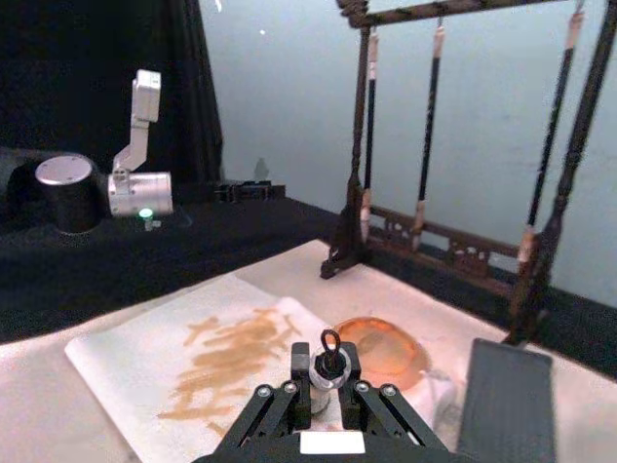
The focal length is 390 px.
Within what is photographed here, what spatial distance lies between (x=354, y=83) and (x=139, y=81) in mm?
430

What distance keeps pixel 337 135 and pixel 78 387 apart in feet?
1.995

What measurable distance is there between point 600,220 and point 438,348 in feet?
0.892

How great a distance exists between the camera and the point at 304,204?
0.905 m

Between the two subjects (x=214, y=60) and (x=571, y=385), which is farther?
(x=214, y=60)

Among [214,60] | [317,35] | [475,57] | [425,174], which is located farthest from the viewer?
[214,60]

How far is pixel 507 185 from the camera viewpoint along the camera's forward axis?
555 millimetres

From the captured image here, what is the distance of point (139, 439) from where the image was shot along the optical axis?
31.9 cm

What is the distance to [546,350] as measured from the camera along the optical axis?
0.415 m

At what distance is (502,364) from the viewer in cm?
33.2

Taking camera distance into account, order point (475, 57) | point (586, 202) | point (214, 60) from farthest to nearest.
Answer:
1. point (214, 60)
2. point (475, 57)
3. point (586, 202)

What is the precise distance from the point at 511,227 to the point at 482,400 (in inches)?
13.32

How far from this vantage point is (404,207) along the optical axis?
701 mm

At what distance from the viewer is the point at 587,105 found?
33.0cm

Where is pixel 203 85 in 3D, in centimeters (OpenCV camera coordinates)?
(-29.6, -41.1, 107.4)

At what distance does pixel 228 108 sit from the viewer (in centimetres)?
106.1

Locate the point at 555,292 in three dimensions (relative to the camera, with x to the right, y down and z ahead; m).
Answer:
(0.333, 0.083, 0.517)

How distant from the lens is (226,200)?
506mm

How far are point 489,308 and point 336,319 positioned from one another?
197 mm

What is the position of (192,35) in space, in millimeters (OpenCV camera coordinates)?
(-315, -532, 1034)

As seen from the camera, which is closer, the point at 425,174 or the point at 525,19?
the point at 425,174

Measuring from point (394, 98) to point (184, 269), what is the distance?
0.451 metres

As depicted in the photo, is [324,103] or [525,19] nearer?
[525,19]
